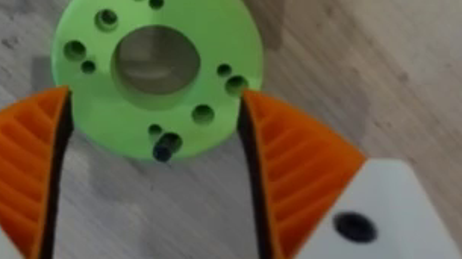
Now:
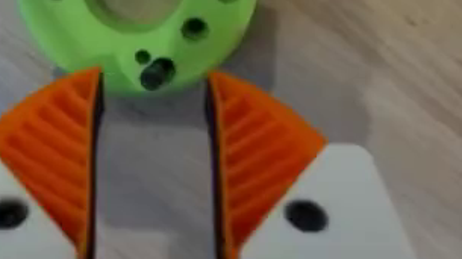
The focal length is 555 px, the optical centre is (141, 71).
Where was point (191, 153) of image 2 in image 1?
[179, 208]
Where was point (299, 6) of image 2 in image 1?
[288, 100]
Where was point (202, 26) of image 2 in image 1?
[209, 112]
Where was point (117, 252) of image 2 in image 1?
out of view
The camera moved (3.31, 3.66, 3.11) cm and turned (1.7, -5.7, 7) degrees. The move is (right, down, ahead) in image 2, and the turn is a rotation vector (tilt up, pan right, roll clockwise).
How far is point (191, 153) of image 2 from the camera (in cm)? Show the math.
Same point in image 1: (179, 208)
Lens distortion: small
Without the rotation = (179, 208) rotated by (-1.7, 5.7, -7) degrees = (253, 218)
Shift in y = 218 - 153 = 65 px
Pixels from centre = 218 - 71 = 147 px
Depth = (focal length * move down - pixels from centre * move ahead) / shift = (555 * 3.66 - 147 * 3.11) / 65 = (2031.3 - 457.17) / 65 = 1574.13 / 65 = 24.2 cm
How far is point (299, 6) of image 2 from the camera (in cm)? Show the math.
Same point in image 1: (288, 100)
Lens distortion: small
Without the rotation = (288, 100) rotated by (-1.7, 5.7, -7) degrees = (353, 96)
Shift in y = 96 - 6 = 90 px
Pixels from centre = 96 - 71 = 25 px
Depth = (focal length * move down - pixels from centre * move ahead) / shift = (555 * 3.66 - 25 * 3.11) / 90 = (2031.3 - 77.75) / 90 = 1953.55 / 90 = 21.7 cm
